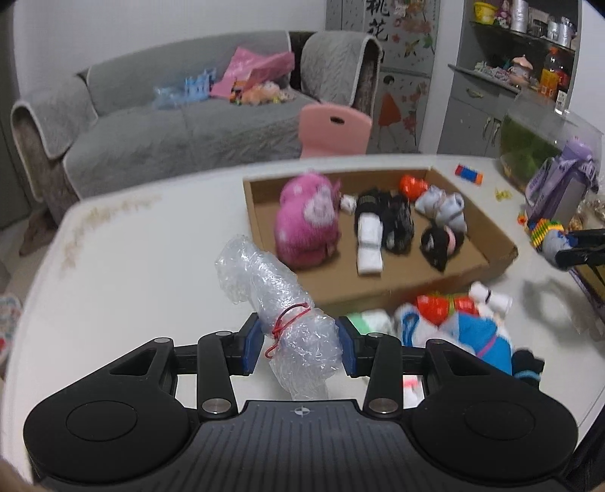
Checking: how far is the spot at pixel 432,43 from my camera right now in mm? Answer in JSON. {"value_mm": 1103}
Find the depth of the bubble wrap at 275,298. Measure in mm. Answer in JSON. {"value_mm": 136}
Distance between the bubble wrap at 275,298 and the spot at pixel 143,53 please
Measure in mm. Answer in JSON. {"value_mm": 1659}
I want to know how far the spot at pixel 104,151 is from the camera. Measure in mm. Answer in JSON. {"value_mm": 867}
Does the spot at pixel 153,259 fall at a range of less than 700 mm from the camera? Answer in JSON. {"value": true}
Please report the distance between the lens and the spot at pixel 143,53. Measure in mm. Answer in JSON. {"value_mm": 1039}
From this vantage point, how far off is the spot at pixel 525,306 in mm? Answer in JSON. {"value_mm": 289}
